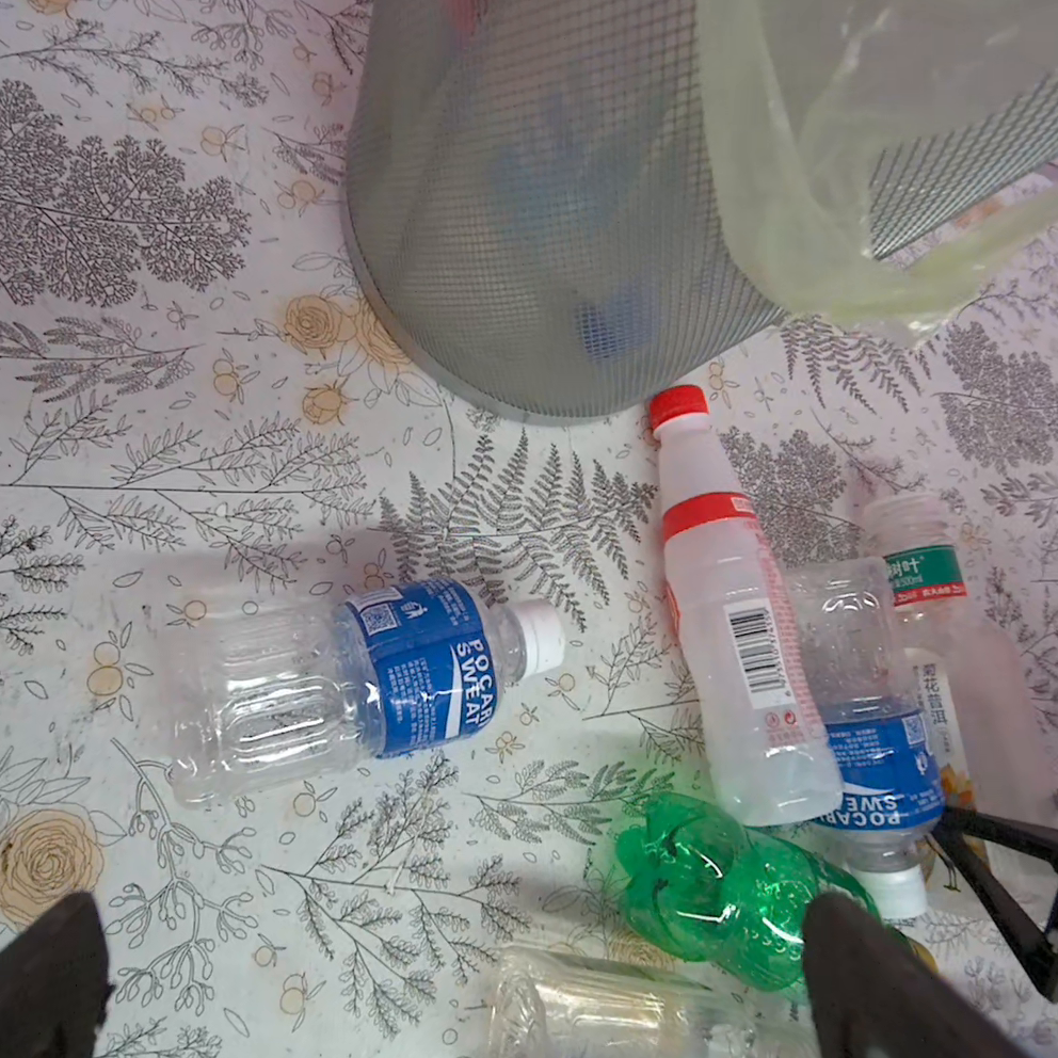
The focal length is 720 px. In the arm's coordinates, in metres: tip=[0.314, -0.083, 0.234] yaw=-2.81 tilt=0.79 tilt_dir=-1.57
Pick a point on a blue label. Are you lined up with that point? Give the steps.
Blue label: pixel (422, 621)
Spot straight below the gripper: (283, 804)
Offset right in the picture ≈ 0.041 m
Offset up in the picture ≈ 0.065 m
Picture right, in the arm's axes = (cos(yaw), sin(yaw)) = (cos(-2.81), sin(-2.81)) = (-0.946, -0.326)
Picture up, in the arm's axes = (-sin(yaw), cos(yaw)) = (0.326, -0.946)
Move = offset right × picture right + offset up × picture up = 0.041 × (-0.946, -0.326) + 0.065 × (0.326, -0.946) = (-0.018, -0.075) m
Goal = tip + move = (0.314, -0.083) + (-0.018, -0.075) = (0.296, -0.158) m
Length of the move = √((-0.018)² + (-0.075)²) = 0.077 m
Lined up (within 0.02 m)? 0.077 ≥ 0.02, so no
